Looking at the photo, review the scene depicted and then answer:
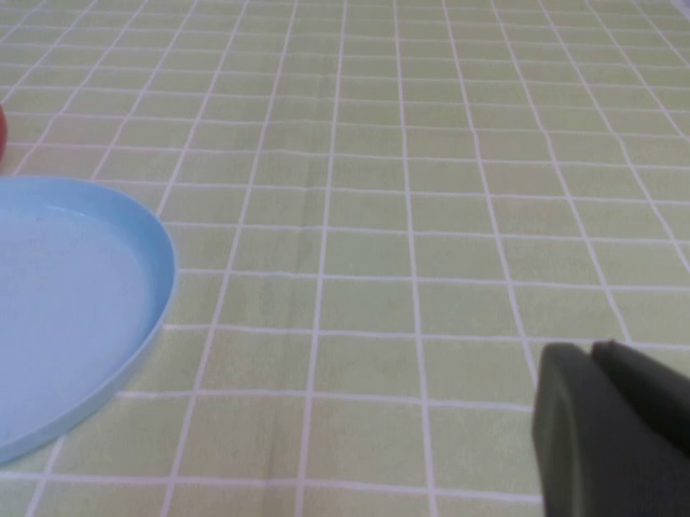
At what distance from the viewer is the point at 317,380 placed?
0.296m

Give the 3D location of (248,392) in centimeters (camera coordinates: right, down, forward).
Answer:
(-4.2, 5.3, 29.1)

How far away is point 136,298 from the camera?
331 millimetres

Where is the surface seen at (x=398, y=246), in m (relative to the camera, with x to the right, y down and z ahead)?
(0.032, -0.015, 0.373)

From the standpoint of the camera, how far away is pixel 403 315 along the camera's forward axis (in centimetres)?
33.0

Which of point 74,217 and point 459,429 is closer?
point 459,429

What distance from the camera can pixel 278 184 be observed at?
420 millimetres

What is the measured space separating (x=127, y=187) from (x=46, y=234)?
6.3 centimetres

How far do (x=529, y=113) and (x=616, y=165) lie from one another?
3.33 inches

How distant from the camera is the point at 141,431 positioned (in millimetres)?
275

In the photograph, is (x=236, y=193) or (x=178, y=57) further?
(x=178, y=57)

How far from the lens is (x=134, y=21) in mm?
631

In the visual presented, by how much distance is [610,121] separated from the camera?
1.608 ft

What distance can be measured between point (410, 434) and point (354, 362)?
0.151 ft

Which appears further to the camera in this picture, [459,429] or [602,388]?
[459,429]

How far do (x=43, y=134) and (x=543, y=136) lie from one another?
1.161 ft

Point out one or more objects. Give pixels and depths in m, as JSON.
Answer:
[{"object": "blue plate", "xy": [66, 292], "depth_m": 0.333}]

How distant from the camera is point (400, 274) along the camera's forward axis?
35.4cm
